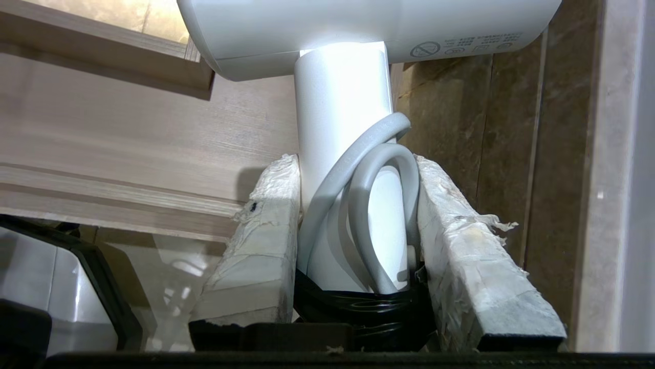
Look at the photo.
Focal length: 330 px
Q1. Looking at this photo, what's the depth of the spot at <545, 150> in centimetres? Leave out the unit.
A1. 34.2

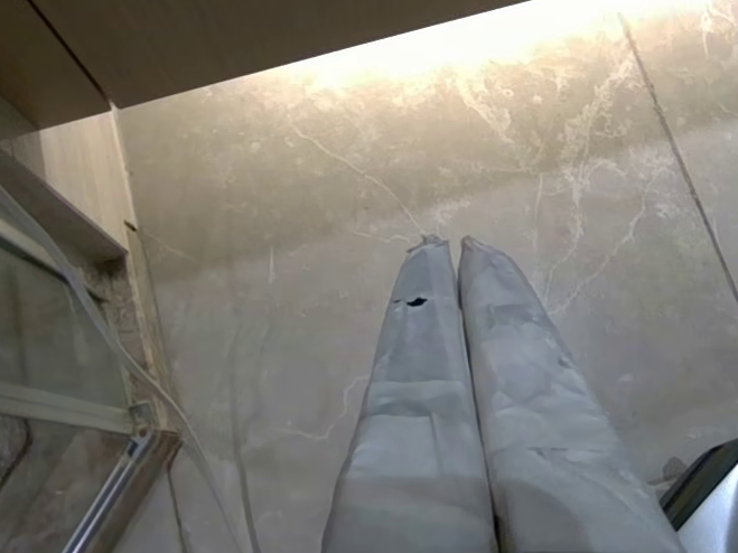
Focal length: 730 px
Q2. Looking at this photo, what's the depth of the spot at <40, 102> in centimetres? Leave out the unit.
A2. 52.9

